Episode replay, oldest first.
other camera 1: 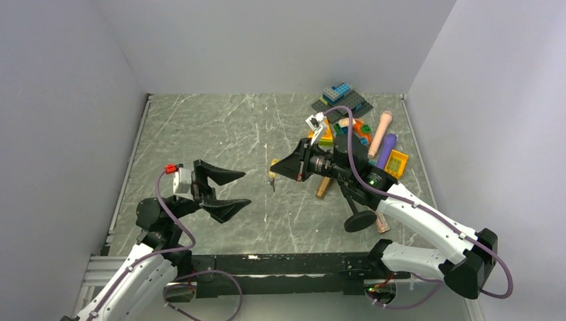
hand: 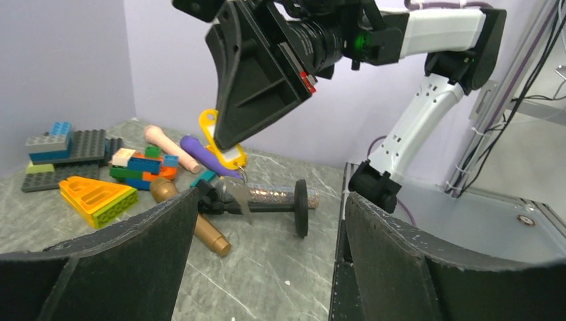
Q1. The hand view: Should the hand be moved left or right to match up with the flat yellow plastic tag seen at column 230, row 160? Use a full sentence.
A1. Relative to the end effector, the flat yellow plastic tag seen at column 230, row 160 falls on the left.

